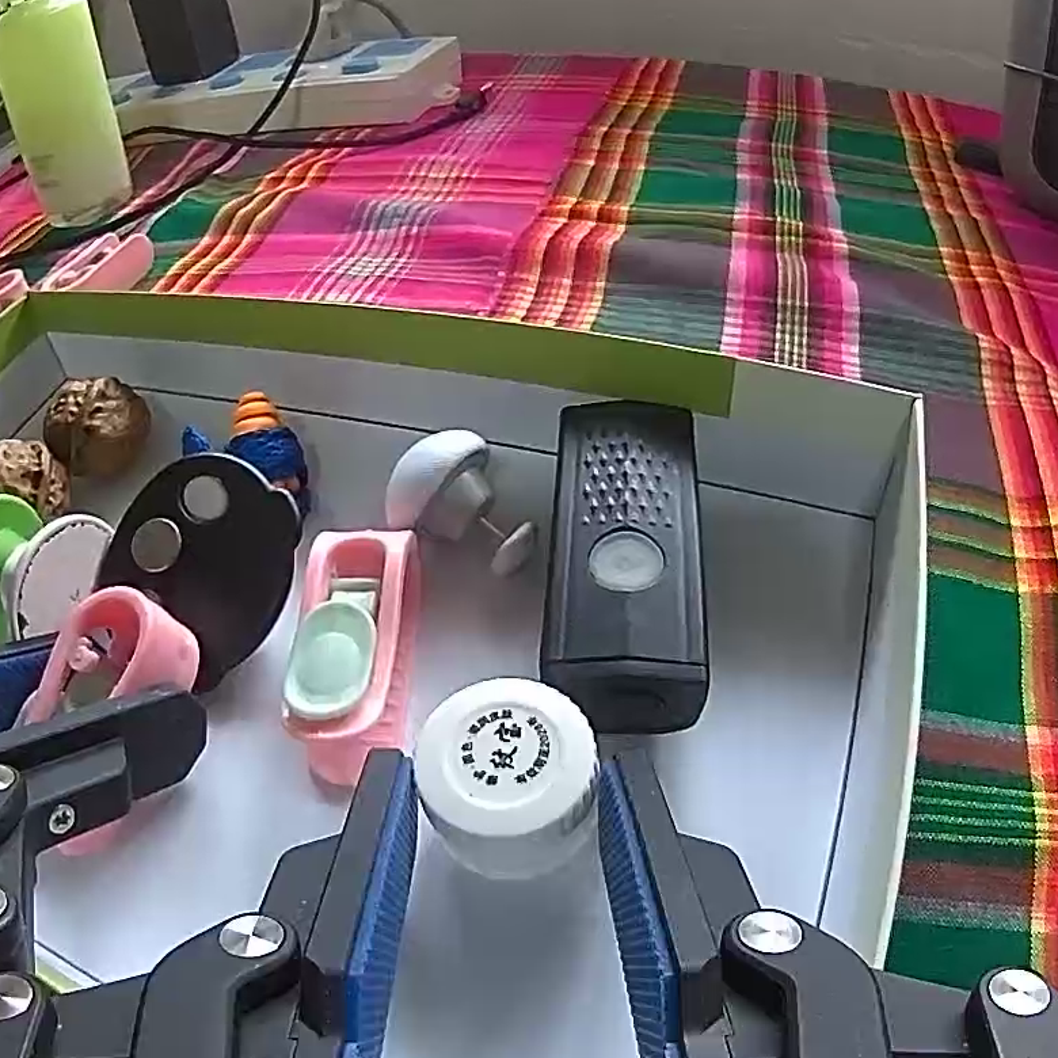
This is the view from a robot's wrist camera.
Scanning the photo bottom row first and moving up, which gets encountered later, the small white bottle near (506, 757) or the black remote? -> The black remote
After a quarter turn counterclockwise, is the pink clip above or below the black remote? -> Below
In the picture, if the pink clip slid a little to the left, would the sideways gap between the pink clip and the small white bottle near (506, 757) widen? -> Yes
